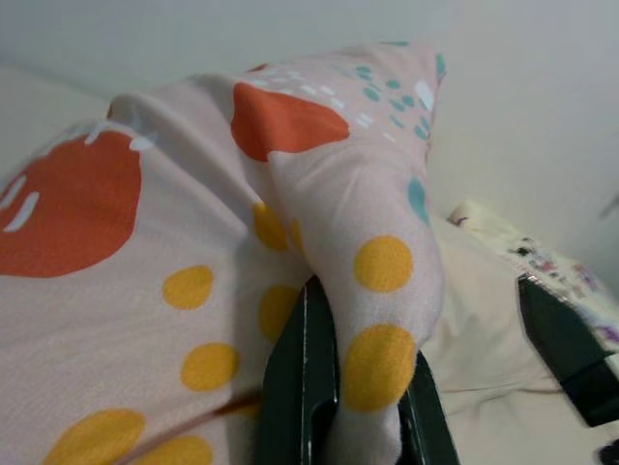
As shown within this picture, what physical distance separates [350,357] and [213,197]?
0.231ft

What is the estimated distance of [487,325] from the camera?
533mm

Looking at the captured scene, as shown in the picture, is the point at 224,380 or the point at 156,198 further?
the point at 156,198

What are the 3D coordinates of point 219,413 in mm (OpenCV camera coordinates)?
(-19, 38, 82)

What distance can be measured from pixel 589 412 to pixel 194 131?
0.204 m

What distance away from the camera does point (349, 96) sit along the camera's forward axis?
0.178 m

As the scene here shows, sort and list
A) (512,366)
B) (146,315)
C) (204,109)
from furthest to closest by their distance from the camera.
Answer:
1. (512,366)
2. (204,109)
3. (146,315)

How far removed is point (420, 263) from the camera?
77 millimetres

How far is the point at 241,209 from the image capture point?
0.117 meters

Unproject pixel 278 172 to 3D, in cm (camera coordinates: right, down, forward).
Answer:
(-1.0, -1.7, 11.5)

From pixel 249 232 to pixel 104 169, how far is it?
52 mm

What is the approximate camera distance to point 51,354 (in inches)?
3.17

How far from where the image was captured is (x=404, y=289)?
72 millimetres

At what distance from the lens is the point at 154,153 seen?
0.129m

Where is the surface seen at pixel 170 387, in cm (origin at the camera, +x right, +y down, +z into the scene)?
(-2.9, 3.3, 8.2)

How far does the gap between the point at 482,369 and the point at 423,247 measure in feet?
1.586

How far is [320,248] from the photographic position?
9.1 centimetres

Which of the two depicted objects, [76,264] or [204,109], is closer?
[76,264]

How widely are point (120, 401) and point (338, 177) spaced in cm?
7.0

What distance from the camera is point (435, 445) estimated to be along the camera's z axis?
61 millimetres

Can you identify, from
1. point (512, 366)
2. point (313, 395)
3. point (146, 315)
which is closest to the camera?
point (313, 395)

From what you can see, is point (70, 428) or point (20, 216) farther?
point (20, 216)
